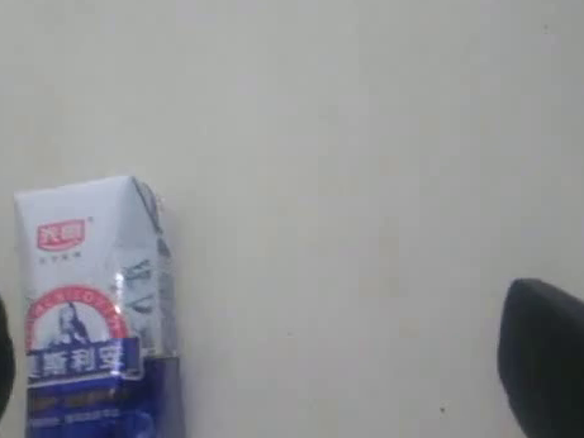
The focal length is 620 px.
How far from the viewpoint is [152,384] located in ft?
0.656

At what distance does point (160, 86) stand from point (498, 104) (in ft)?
0.457

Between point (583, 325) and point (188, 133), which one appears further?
point (188, 133)

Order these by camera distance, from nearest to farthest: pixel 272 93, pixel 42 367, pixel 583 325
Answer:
pixel 583 325 → pixel 42 367 → pixel 272 93

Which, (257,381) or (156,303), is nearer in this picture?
(156,303)

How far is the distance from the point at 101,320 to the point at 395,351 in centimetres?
10.4

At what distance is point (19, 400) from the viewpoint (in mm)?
111

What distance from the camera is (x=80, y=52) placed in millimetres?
279

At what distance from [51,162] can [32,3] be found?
83 mm

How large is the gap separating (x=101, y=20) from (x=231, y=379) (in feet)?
0.561

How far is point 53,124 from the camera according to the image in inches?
10.67

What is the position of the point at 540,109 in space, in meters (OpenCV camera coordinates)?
(0.094, -0.042, 0.244)

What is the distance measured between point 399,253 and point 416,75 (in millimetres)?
74

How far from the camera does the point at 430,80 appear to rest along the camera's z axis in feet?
0.830

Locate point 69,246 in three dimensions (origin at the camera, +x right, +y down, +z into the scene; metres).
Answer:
(-0.074, 0.009, 0.205)

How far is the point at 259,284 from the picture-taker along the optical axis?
241mm

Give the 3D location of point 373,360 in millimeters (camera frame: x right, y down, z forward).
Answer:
(29, 51, 229)

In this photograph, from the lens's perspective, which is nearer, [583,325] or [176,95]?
[583,325]

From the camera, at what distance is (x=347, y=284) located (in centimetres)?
23.7

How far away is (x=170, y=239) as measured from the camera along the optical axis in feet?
0.821

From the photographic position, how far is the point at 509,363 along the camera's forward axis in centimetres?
10.8

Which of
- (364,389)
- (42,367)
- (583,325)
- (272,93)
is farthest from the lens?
(272,93)
